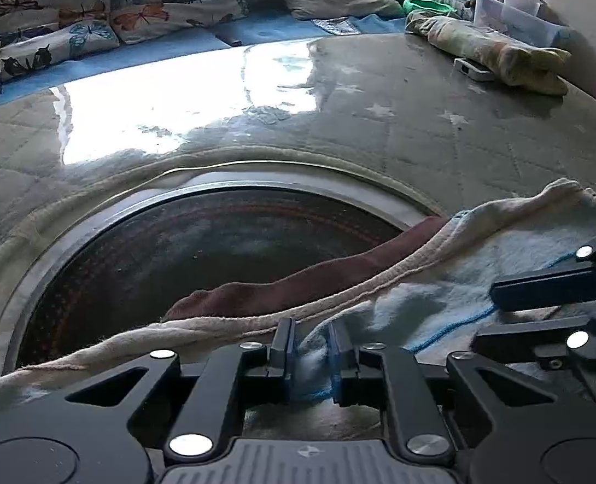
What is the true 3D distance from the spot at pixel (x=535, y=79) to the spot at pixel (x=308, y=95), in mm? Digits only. 304
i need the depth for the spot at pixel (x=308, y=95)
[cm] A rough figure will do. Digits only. 34
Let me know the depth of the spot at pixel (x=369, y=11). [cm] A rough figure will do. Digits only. 168
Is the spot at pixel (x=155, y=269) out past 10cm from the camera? Yes
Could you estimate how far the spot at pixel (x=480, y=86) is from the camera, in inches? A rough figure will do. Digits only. 16
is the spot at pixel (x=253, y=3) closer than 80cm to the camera No
